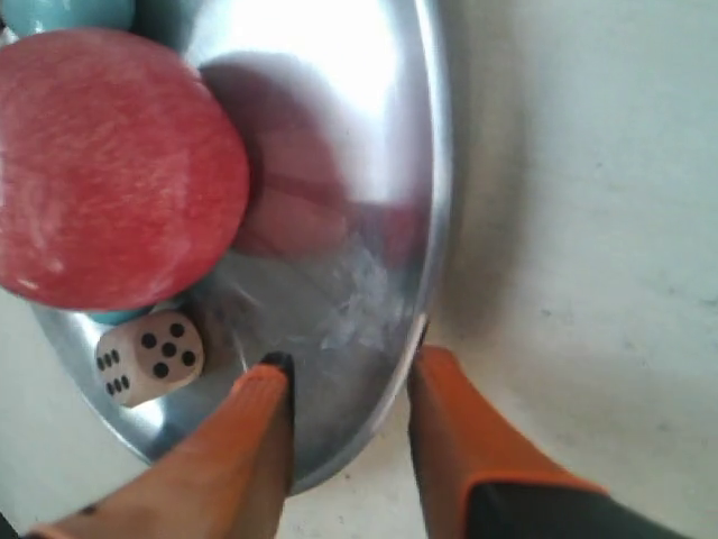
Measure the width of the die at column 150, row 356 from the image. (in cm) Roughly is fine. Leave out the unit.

4

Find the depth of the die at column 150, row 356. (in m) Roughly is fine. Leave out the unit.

0.19

